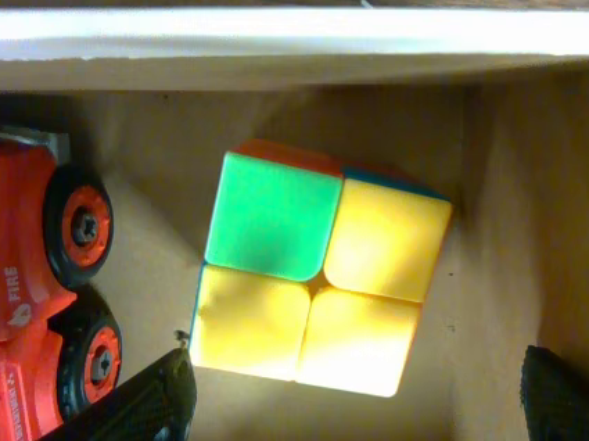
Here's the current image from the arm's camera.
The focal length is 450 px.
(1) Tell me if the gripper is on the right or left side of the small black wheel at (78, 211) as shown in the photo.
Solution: Right.
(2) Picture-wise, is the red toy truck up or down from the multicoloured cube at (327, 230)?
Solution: Down.
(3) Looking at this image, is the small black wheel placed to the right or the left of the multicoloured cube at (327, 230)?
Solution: Left.
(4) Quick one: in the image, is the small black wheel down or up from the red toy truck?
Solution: Up.
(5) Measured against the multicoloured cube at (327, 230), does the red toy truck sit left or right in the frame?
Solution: Left.
